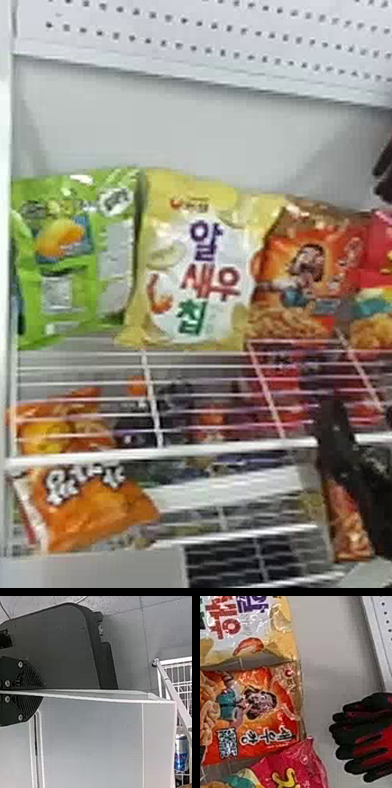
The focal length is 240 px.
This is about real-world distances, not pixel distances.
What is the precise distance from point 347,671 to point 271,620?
0.173m

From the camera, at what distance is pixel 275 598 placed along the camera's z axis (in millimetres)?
414

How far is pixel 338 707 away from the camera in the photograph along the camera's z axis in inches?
18.56

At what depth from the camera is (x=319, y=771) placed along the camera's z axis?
44.1cm

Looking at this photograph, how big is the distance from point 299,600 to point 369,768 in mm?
319

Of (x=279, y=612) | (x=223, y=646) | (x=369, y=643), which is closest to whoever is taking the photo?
(x=223, y=646)

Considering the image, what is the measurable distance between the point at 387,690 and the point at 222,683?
290 mm

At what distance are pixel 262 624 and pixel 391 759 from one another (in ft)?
0.964

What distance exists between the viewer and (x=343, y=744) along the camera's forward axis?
1.249 ft

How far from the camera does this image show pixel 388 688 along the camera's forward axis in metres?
0.442

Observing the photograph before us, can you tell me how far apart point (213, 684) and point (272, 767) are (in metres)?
0.177

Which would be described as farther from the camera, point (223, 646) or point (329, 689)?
point (329, 689)

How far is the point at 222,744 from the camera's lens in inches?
15.86

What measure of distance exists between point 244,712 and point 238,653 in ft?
0.315

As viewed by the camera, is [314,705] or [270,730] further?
[314,705]

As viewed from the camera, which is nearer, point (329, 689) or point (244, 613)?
point (244, 613)

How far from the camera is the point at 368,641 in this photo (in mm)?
460

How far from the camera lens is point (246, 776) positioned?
41.9cm

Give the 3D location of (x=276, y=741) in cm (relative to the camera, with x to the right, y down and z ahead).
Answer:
(-3.4, 8.7, 43.1)

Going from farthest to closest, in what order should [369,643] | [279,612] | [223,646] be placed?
1. [369,643]
2. [279,612]
3. [223,646]

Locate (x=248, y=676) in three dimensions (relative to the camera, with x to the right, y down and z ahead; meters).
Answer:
(-0.082, -0.028, 0.423)

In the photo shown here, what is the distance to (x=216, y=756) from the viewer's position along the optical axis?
1.329ft

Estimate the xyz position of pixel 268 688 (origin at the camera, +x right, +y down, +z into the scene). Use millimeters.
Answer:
(-48, -6, 429)
